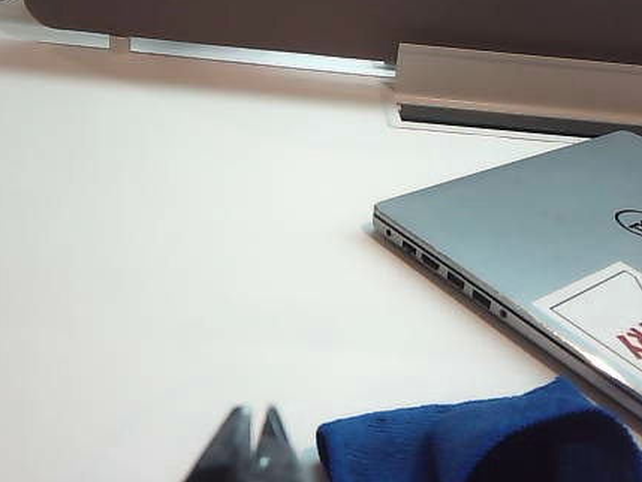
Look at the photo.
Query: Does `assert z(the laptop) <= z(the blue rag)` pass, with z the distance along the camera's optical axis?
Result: No
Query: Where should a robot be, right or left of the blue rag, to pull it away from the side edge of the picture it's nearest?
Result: Left
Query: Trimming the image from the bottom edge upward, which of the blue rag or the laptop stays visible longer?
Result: The laptop
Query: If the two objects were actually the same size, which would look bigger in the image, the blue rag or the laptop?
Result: The blue rag
